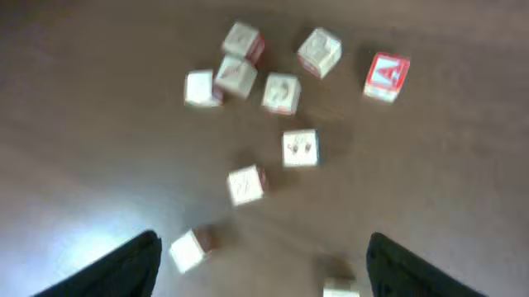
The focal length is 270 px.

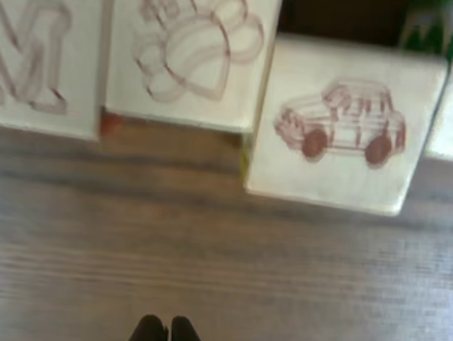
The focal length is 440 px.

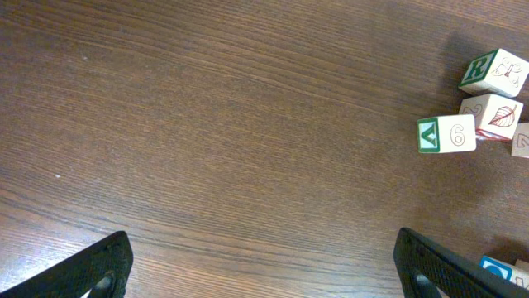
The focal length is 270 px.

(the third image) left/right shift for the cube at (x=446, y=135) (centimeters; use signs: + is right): 14.9
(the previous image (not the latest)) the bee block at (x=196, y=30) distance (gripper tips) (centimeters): 6.4
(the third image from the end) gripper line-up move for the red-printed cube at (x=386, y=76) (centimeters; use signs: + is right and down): 11.3, -2.9
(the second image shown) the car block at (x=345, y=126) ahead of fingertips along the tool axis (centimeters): 0.6
